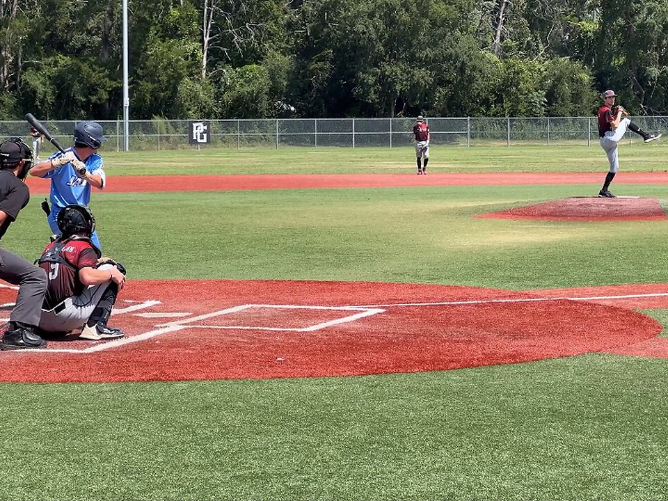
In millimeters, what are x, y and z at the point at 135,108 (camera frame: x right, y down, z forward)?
(-12085, -8614, 73571)

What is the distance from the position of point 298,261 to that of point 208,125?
50365 mm

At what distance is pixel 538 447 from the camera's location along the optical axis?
643 centimetres

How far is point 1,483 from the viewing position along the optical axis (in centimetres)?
572

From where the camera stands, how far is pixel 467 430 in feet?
22.3

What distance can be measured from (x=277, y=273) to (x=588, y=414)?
8.02 metres

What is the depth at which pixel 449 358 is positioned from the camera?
9007 millimetres

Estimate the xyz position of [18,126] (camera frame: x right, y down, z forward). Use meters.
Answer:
(-16.11, -6.34, 61.66)

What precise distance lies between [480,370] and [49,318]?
349 cm

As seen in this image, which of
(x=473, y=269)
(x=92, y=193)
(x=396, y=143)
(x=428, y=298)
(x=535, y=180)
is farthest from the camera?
(x=396, y=143)

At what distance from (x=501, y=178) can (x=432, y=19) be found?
3837 centimetres

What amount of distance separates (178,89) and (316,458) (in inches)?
2726

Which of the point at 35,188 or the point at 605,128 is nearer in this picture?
the point at 605,128

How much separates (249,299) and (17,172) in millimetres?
3497

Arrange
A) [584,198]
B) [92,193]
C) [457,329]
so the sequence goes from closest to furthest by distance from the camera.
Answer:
[457,329] → [584,198] → [92,193]

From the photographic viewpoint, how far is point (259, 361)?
882 centimetres

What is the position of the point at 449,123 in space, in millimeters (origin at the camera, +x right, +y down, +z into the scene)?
(6588, -7267, 69486)

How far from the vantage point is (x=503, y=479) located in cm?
586

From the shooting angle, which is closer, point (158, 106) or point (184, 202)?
point (184, 202)

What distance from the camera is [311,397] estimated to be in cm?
762

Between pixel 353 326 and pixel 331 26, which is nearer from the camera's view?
pixel 353 326

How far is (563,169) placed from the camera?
4338 centimetres

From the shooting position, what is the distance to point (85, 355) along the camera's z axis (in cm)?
910
